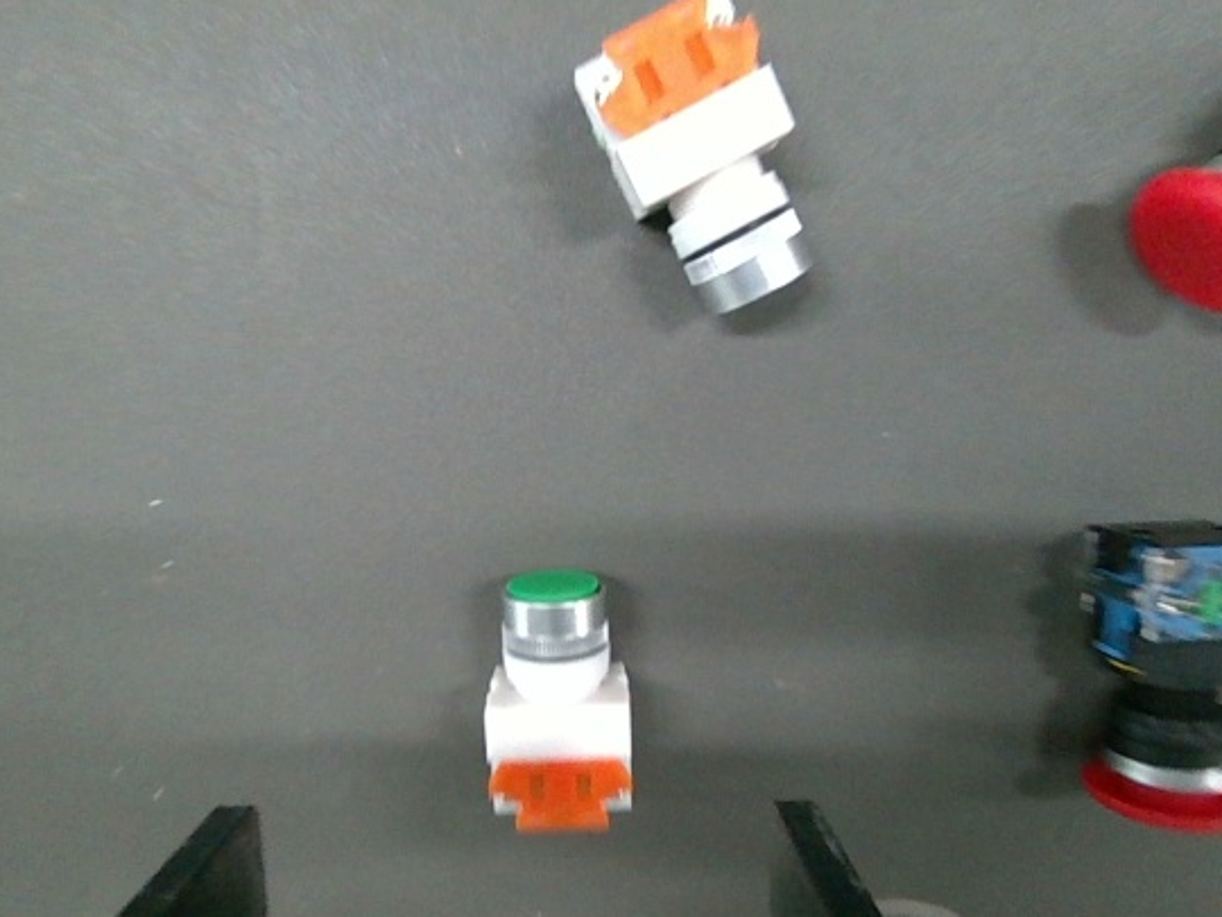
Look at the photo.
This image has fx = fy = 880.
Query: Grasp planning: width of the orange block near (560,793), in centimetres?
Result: 1.8 cm
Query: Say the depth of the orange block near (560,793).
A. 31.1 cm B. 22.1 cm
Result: B
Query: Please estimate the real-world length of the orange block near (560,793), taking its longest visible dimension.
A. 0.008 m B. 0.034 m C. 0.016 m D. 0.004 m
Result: B
